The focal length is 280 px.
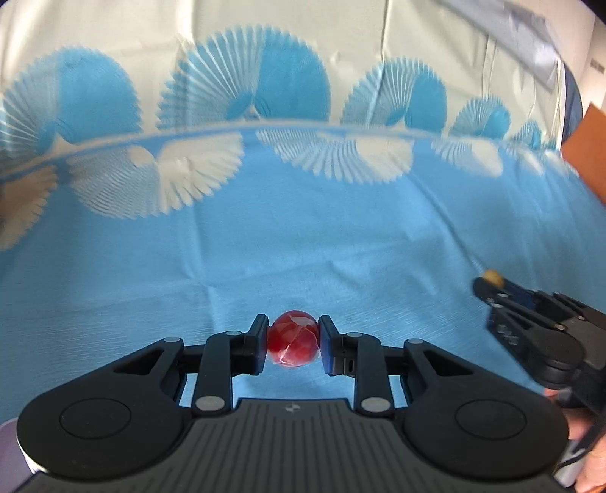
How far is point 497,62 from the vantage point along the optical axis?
0.44 m

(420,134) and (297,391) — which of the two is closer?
(297,391)

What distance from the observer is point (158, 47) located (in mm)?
270

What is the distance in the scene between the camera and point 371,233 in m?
0.31

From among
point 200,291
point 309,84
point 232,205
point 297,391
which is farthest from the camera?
point 309,84

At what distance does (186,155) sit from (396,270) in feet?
1.01

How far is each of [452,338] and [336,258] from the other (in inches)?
5.56

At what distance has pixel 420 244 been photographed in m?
0.30

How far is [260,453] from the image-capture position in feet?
0.15

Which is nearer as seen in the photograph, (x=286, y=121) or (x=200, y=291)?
(x=200, y=291)

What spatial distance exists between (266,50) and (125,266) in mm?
341

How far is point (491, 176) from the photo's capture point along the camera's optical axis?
0.45 m

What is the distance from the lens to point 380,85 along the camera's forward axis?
0.42 metres

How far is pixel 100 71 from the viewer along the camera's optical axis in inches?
9.87

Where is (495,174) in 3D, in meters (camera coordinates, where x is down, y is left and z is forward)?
(-0.162, -0.412, 0.457)

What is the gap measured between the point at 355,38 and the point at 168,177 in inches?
14.20

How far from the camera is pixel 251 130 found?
15.64 inches

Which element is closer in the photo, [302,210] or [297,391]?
[297,391]

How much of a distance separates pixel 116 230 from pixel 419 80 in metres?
0.56

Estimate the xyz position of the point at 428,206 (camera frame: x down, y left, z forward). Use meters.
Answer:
(-0.063, -0.181, 0.350)

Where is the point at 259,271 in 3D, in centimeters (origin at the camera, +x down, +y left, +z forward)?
(1.7, 3.3, 26.0)

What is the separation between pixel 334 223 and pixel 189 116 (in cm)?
25.9

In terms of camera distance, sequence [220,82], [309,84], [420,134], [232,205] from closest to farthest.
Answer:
[232,205] < [220,82] < [309,84] < [420,134]
